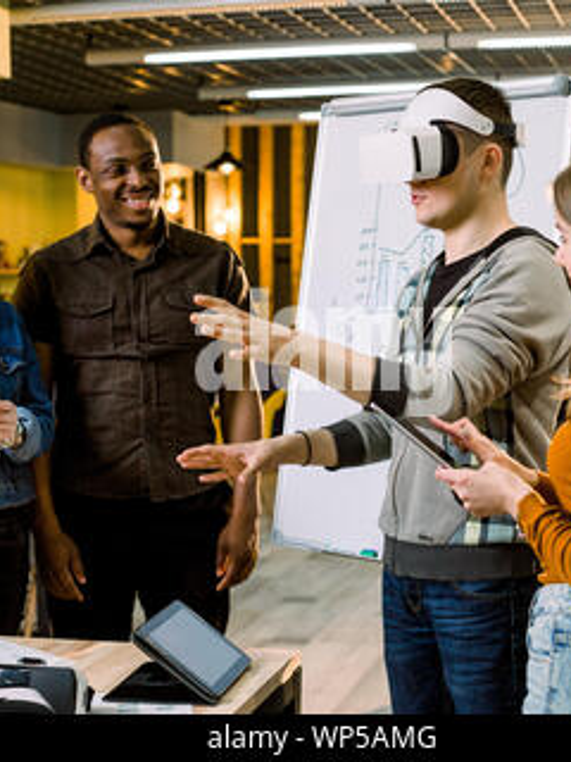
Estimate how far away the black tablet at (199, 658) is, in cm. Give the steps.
Edges: (151, 616), (234, 685)
True size ≈ 17.7 cm
Size in pixels = √((234 - 151)² + (685 - 616)²) = 108 px
Focal length ≈ 1100 px
Distance = focal length · true size / size in pixels = 1100 · 17.7 / 108 = 180.3 cm
